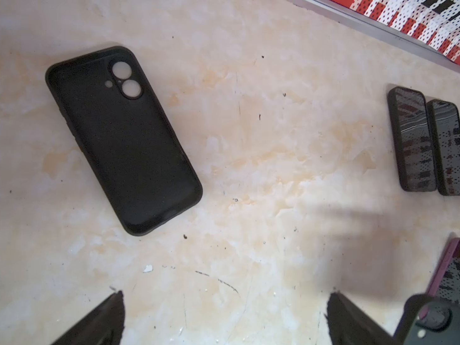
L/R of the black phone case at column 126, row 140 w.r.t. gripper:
left
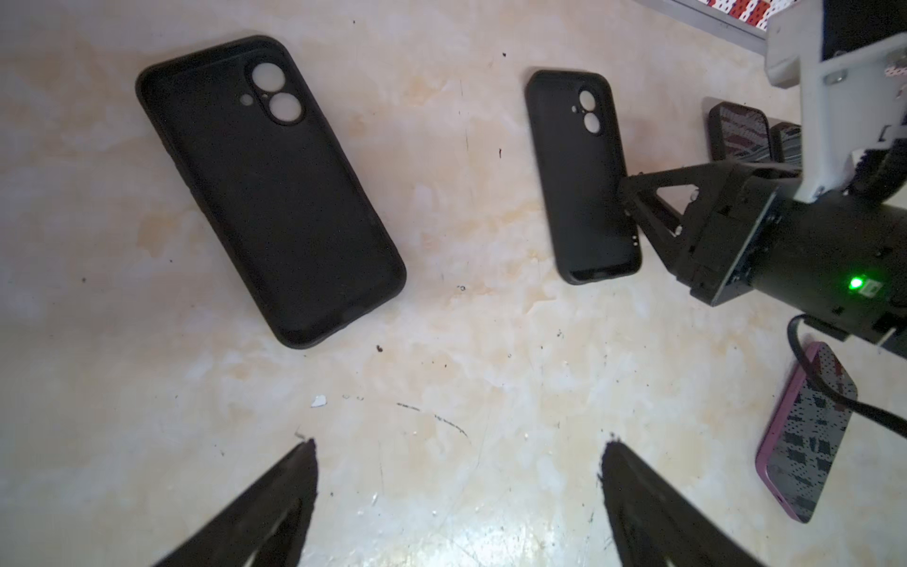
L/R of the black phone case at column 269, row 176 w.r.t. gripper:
left
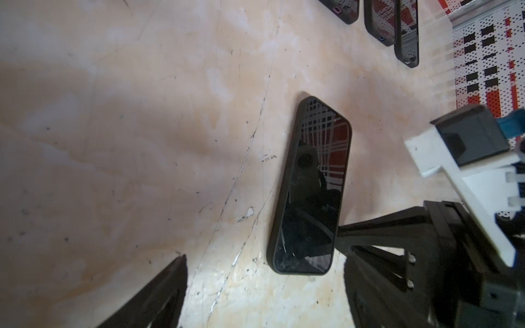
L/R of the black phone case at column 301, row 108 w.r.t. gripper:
right
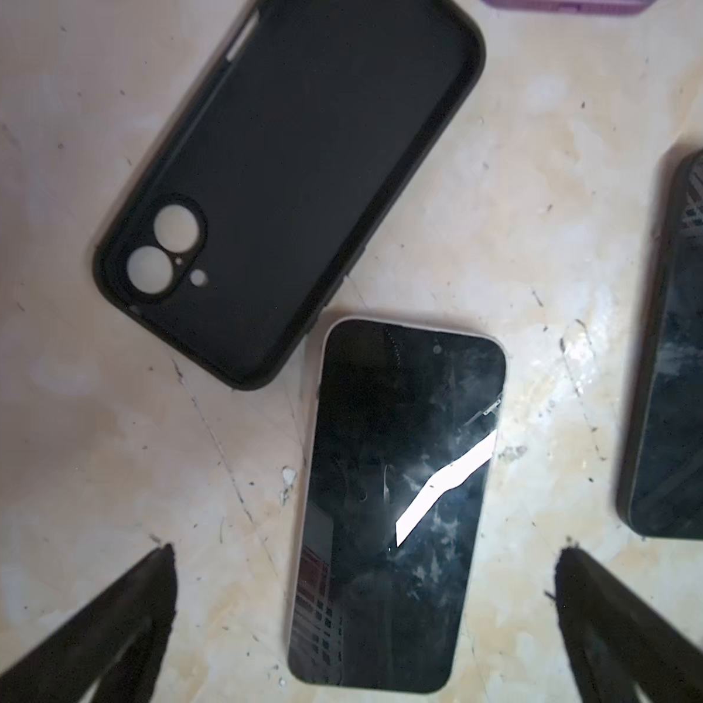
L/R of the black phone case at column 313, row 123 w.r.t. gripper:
left
